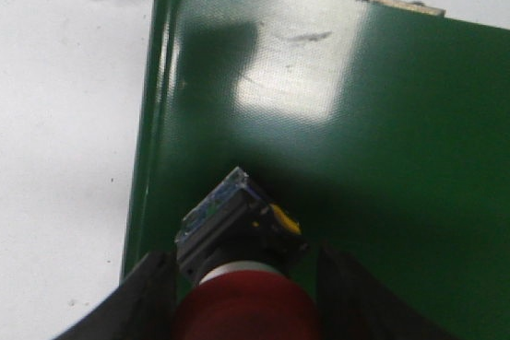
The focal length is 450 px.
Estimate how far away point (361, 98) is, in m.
0.18
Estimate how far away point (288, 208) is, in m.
0.19
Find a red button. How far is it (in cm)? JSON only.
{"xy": [247, 333], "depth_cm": 10.8}
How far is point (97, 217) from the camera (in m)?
0.26
